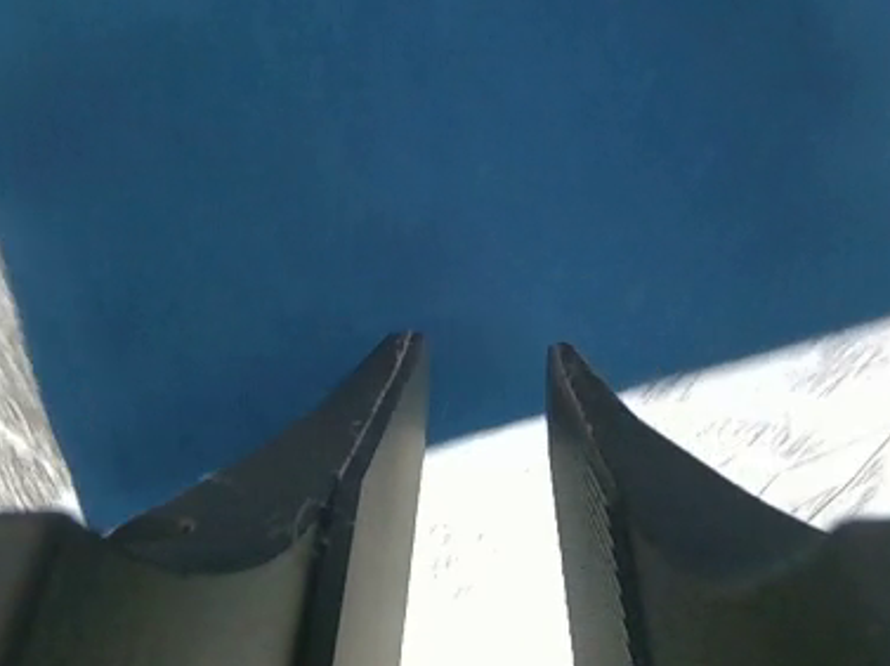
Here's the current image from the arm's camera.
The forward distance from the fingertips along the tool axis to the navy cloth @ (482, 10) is 6.9 cm.
